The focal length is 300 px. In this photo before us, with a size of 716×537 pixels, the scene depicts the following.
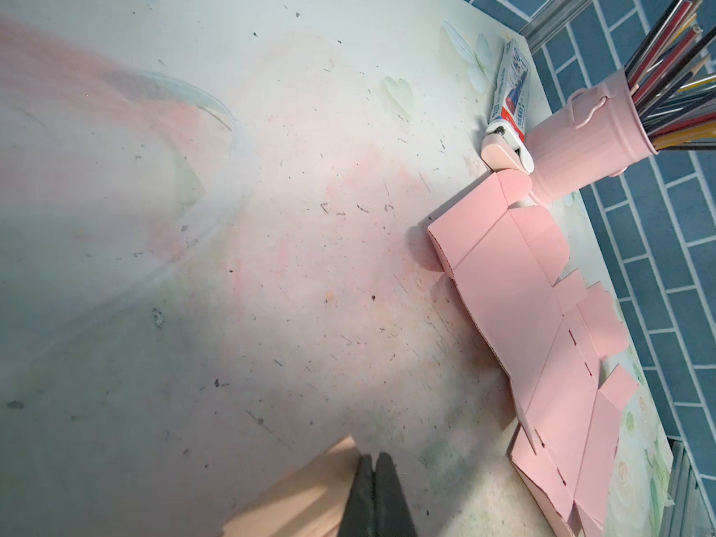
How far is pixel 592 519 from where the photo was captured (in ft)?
0.887

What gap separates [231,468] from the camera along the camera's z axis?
132 millimetres

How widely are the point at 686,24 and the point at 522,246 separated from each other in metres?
0.206

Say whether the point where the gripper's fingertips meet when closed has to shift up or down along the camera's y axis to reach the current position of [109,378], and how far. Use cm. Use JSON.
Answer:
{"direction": "up", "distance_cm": 1.8}

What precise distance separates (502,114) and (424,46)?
0.378ft

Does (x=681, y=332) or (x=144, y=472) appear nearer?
(x=144, y=472)

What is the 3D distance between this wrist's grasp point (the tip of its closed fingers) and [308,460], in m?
0.075

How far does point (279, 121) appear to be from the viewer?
20.0 cm

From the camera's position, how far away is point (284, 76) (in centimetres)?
21.3

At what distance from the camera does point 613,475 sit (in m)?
0.325

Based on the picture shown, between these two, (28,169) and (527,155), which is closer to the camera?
(28,169)

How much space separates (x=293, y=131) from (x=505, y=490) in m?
0.293

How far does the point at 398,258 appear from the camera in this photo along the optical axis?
0.225 metres

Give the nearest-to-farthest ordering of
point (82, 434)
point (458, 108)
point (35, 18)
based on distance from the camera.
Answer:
1. point (82, 434)
2. point (35, 18)
3. point (458, 108)

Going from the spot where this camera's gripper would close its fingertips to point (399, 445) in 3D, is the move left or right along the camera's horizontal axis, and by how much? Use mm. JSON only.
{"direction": "right", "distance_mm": 22}

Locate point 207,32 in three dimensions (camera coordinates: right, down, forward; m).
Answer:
(-0.086, -0.127, 0.191)

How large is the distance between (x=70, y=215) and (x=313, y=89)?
0.160 m

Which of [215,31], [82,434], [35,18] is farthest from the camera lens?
[215,31]

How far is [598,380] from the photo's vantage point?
14.34 inches

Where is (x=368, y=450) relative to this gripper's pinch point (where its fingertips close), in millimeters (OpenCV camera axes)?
(3, 41, 79)

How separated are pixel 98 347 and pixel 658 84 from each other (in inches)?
17.41

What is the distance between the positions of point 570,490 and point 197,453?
328 millimetres

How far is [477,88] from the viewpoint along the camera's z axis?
1.234ft

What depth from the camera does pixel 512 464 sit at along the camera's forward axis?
0.755ft

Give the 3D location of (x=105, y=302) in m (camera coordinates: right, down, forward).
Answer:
(-0.102, 0.013, 0.128)

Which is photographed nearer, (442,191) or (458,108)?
(442,191)

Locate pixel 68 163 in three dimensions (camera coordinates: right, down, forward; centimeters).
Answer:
(-12.0, -4.1, 13.6)
